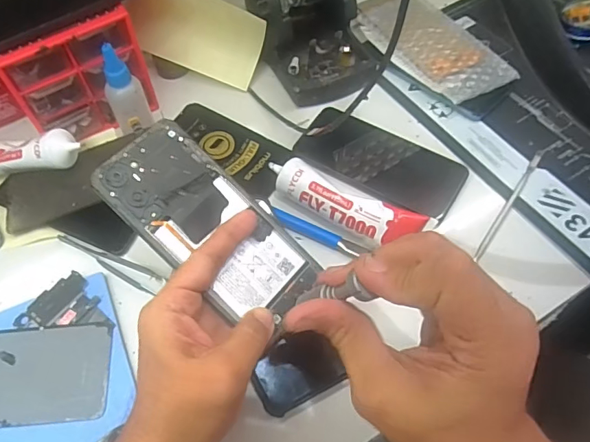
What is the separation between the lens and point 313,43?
1.612ft

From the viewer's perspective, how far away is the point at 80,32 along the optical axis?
15.54 inches

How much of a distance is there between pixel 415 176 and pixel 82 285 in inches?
29.57

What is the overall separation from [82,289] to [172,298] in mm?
154

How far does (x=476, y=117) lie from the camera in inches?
19.55

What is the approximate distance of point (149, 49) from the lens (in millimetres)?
513

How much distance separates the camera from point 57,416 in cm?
33.0

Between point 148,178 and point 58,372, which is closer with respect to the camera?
point 148,178

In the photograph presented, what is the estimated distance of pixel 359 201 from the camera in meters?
0.397

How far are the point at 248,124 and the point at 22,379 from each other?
314mm

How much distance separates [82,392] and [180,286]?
14.4cm

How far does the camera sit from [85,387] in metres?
0.341

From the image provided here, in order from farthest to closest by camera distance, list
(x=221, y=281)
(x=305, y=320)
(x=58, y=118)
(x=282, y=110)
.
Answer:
1. (x=282, y=110)
2. (x=58, y=118)
3. (x=221, y=281)
4. (x=305, y=320)

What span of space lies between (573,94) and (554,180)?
23.4 cm

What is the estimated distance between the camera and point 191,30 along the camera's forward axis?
19.59 inches

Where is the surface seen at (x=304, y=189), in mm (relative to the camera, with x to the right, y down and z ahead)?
(8, -28, 410)

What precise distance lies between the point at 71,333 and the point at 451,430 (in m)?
0.290

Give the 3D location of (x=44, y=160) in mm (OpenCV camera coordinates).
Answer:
(-226, -54, 403)

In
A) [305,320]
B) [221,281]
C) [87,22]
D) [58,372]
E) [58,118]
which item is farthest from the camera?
[58,118]

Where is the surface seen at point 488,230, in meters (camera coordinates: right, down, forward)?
(0.172, 0.009, 0.431)

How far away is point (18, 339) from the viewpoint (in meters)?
0.356

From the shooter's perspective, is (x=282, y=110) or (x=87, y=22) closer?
(x=87, y=22)

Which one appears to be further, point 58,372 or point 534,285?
point 534,285
